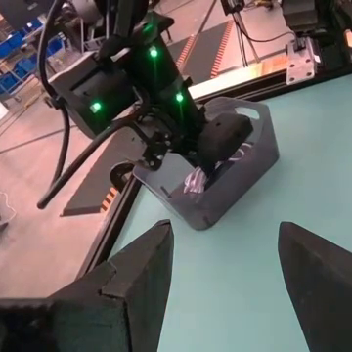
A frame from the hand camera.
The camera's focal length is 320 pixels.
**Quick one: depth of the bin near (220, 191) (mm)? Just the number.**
430

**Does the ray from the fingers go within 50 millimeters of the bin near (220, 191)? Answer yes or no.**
No.

